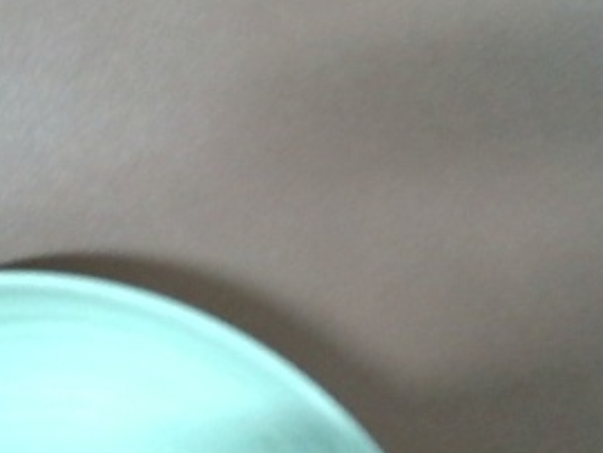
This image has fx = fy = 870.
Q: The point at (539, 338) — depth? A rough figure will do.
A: 210 mm
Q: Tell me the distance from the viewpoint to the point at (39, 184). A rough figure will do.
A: 207 mm
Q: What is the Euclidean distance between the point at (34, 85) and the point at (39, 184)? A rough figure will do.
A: 23 mm
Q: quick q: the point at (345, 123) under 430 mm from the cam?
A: yes
